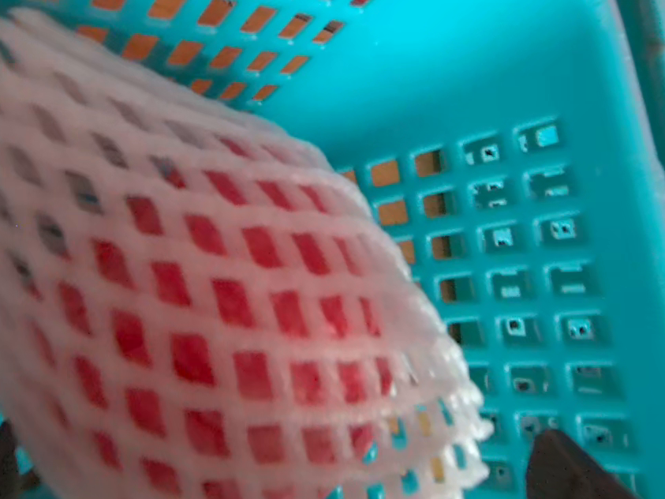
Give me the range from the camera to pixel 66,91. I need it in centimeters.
7.6 cm

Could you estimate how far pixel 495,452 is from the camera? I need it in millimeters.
162 mm

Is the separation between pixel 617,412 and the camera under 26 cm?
yes

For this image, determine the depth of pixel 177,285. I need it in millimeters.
79 mm

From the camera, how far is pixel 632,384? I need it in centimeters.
13.9 cm

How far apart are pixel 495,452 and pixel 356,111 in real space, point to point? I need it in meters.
0.096 m

